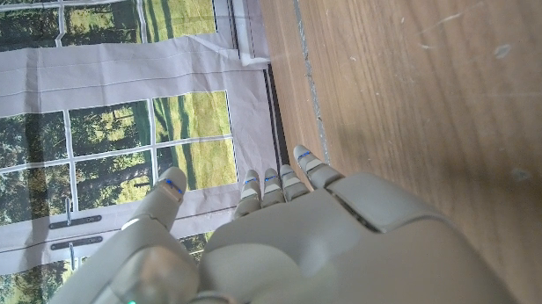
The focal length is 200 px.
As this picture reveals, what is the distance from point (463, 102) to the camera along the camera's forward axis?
98 mm

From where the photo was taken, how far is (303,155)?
0.15 metres

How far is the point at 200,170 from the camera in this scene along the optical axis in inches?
18.91

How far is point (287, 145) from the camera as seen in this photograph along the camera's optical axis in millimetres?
528

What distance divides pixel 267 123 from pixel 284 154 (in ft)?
0.29

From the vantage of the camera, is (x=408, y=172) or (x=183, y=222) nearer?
(x=408, y=172)

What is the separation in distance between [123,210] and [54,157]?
0.668 feet

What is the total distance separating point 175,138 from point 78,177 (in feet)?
0.79

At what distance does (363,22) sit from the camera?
15.6 cm

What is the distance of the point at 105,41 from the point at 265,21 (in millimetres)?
415

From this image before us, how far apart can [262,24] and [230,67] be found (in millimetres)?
151

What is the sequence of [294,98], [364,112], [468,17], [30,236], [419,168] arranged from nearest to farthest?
[468,17], [419,168], [364,112], [294,98], [30,236]

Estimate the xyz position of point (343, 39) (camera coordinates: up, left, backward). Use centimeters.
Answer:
(9.4, -6.6, -18.6)

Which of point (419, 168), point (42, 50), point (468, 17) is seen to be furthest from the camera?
point (42, 50)

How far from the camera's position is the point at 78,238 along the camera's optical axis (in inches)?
17.17

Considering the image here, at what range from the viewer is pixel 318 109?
27.4 centimetres

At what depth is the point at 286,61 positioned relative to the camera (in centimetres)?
39.5

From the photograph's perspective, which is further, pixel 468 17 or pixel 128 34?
pixel 128 34

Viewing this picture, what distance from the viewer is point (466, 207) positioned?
0.10 meters

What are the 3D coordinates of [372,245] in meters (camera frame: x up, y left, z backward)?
(-0.023, -0.027, -0.054)

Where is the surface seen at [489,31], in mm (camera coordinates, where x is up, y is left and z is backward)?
(45, -88, -85)

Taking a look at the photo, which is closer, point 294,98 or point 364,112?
point 364,112

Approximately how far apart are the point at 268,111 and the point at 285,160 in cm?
13.1
